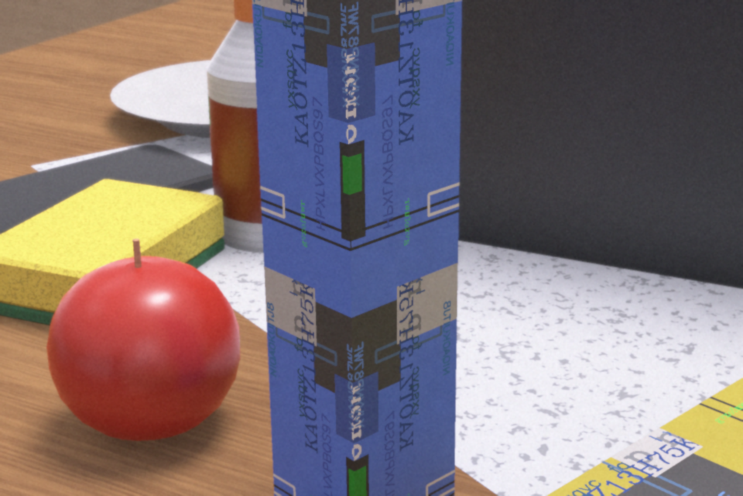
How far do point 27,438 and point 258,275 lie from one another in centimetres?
16.2

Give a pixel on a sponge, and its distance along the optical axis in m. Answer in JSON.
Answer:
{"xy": [101, 239], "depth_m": 0.586}

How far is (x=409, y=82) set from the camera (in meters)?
0.368

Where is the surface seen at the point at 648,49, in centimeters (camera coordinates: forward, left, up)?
(57.9, -12.0, 8.6)

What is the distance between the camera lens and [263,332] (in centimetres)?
56.2

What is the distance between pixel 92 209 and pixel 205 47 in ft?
1.410

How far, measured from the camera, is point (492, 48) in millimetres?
612

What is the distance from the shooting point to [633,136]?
0.596 meters

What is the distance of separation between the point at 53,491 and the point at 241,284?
177mm

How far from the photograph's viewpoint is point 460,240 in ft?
2.147

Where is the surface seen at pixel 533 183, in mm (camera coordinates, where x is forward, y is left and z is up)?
(626, -76, 30)

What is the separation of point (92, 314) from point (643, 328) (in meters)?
0.236

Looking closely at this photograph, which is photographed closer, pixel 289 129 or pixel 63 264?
pixel 289 129

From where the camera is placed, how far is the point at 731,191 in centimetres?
58.5

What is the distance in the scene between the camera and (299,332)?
39.8 centimetres

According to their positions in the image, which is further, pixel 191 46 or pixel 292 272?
pixel 191 46

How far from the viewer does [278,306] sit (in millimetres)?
403

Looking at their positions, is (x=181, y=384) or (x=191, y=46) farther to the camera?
(x=191, y=46)
